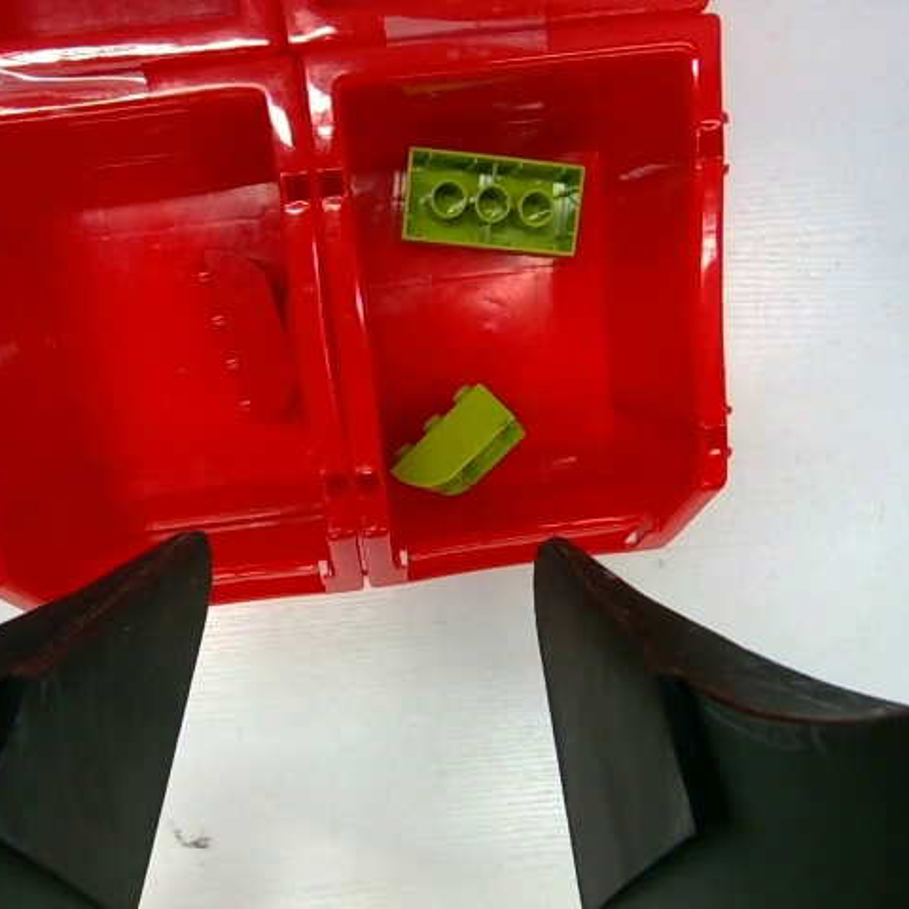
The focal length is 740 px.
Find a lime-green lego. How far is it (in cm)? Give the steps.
Pixel: (466, 199)
Edge pixels: (407, 192), (578, 212)
Size in the image = √((578 - 407)² + (212 - 192)²) = 172 px
Actual size ≈ 6.3 cm
Distance = focal length × actual size / size in the image = 740 × 6.3 / 172 = 27.1 cm
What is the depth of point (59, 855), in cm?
8.5
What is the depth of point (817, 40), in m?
0.280
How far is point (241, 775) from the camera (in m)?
0.338
